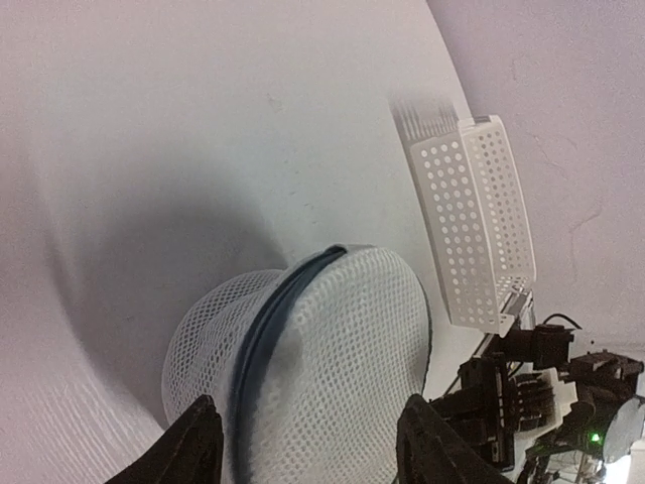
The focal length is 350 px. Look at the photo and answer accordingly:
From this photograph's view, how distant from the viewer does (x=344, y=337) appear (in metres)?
0.14

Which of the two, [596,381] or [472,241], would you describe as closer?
[596,381]

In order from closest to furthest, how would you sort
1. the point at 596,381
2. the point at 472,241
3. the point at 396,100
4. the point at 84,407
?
the point at 84,407 → the point at 596,381 → the point at 472,241 → the point at 396,100

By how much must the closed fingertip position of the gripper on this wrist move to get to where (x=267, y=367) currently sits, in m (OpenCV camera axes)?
(-0.016, -0.005, 0.026)

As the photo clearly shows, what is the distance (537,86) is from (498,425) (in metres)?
0.60

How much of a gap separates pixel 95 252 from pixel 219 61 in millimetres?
192

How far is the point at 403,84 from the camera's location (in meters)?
0.45

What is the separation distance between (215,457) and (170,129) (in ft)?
0.75

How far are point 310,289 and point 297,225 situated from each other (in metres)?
0.18

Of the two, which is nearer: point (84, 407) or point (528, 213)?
point (84, 407)

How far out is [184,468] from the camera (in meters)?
0.06

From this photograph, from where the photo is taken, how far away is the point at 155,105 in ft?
0.77

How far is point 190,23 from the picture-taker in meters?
0.26

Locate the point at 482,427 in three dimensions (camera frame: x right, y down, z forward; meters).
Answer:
(0.126, 0.143, 0.211)

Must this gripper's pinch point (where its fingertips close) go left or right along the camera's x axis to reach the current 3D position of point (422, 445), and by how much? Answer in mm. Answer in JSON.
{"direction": "right", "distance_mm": 28}

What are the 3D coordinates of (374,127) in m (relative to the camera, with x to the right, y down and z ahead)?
(0.072, -0.131, 0.396)

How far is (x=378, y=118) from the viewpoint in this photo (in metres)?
0.41

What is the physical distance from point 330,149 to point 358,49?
166mm

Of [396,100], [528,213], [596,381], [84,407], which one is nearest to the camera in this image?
[84,407]

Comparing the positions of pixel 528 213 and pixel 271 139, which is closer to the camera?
pixel 271 139

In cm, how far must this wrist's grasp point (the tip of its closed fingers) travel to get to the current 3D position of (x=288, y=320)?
4.0

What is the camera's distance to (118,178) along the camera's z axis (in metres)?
0.21

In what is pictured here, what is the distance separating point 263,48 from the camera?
30.4cm

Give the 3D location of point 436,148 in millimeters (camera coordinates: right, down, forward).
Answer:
(152, -109, 399)

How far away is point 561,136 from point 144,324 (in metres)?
0.71

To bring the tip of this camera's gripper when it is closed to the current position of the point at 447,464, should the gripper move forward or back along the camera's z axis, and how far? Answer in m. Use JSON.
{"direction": "back", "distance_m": 0.035}

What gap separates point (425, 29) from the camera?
540 millimetres
